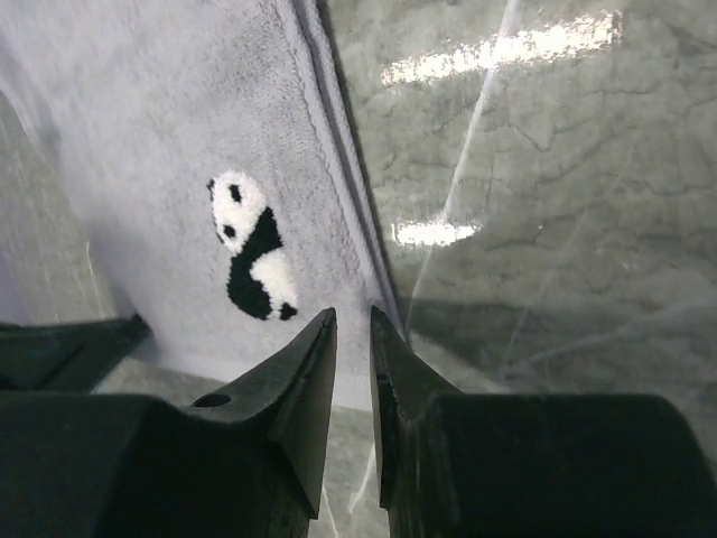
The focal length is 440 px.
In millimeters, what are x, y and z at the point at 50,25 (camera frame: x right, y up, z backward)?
(-170, 130, -235)

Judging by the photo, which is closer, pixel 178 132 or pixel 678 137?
pixel 678 137

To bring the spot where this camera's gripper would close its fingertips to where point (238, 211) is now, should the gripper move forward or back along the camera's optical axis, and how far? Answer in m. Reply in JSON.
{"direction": "forward", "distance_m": 0.039}

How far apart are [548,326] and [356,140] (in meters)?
0.080

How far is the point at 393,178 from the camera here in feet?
0.449

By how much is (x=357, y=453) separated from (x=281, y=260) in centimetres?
9.4

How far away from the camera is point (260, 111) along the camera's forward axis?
158 millimetres

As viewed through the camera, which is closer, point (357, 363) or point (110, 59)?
point (357, 363)

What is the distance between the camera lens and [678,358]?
0.335 ft

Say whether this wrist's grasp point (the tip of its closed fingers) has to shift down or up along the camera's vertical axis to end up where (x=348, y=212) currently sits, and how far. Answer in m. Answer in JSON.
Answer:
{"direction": "up", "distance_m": 0.037}

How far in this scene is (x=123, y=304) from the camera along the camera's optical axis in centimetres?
32.1

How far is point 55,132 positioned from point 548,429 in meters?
0.346

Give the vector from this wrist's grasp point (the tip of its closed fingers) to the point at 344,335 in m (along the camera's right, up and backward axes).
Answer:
(-0.004, -0.009, -0.023)

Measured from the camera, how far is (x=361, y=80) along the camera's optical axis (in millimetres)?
132

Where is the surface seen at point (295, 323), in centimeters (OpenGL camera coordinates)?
(-3.1, -2.5, -19.0)

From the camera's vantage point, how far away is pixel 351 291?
162mm

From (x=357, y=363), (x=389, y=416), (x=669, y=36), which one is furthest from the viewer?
(x=357, y=363)

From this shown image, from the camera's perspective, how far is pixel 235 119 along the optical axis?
0.168 metres

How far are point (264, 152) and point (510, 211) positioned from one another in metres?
0.094

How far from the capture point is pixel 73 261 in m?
0.382

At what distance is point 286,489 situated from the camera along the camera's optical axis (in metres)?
0.068

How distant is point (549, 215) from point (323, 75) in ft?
0.264

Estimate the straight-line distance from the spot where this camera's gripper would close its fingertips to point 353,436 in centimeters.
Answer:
7.5

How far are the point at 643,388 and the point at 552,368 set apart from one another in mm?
22

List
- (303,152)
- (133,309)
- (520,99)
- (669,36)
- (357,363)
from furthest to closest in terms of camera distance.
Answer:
1. (133,309)
2. (357,363)
3. (303,152)
4. (520,99)
5. (669,36)

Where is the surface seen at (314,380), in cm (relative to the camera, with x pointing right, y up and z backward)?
(-1.1, -2.4, -9.2)
